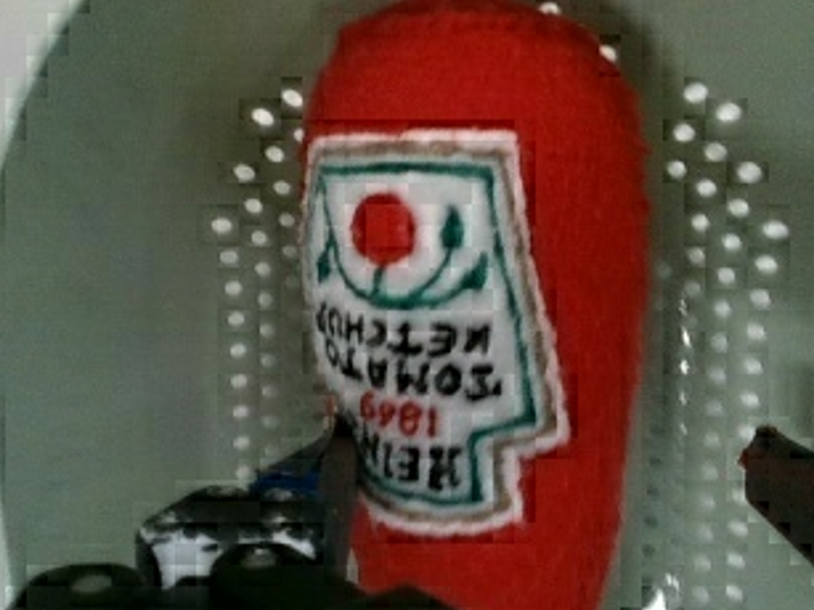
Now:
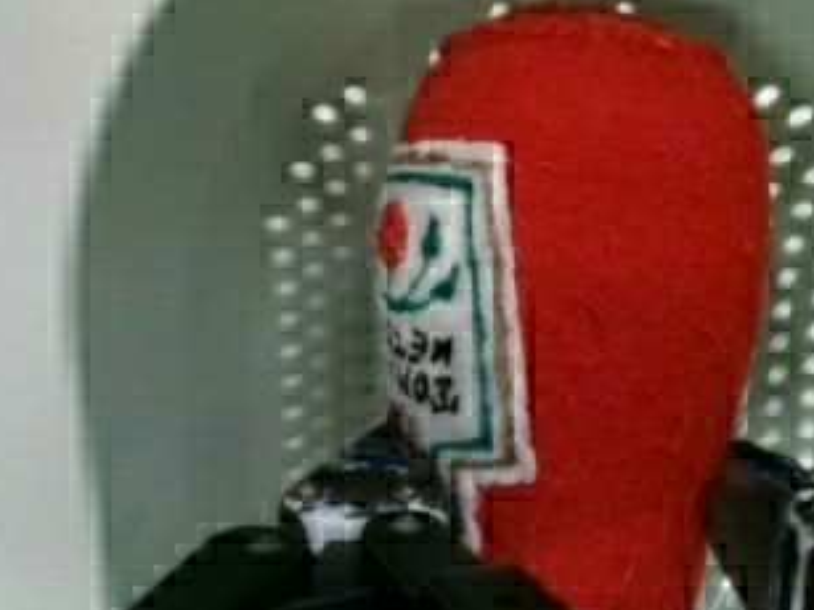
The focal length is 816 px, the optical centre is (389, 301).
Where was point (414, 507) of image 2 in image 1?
on the gripper
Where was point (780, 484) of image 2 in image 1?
on the gripper
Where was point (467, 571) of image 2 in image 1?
on the gripper
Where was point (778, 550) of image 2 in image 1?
on the gripper
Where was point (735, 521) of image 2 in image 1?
on the gripper
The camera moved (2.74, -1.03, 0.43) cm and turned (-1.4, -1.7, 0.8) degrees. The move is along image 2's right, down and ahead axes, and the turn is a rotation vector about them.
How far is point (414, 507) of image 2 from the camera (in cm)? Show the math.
In image 1: it moves with the camera, so can't triangulate
Depth by eye ≈ 11.8 cm
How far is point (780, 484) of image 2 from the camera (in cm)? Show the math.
In image 1: it moves with the camera, so can't triangulate
Depth by eye ≈ 12.9 cm
